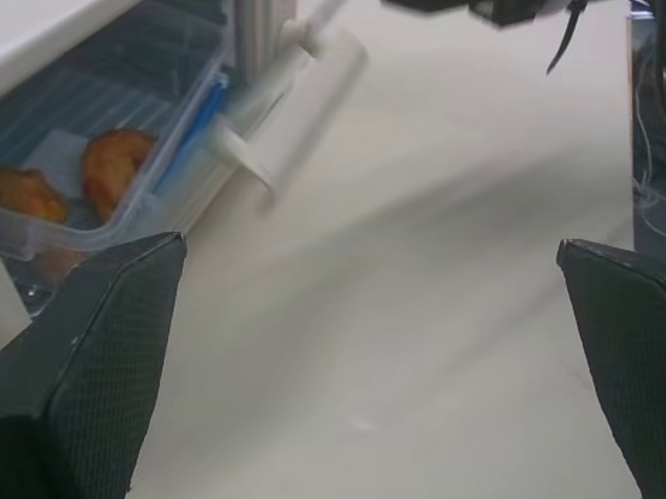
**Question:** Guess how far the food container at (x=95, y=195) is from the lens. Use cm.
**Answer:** about 31.5 centimetres

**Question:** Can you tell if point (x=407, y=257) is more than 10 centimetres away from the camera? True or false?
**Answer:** true

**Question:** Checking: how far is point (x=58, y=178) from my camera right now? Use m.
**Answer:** about 0.333 metres

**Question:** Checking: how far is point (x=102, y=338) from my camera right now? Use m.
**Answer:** about 0.068 metres

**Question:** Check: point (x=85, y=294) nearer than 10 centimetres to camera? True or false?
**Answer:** true

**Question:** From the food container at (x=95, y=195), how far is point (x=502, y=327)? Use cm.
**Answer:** about 24.8 centimetres

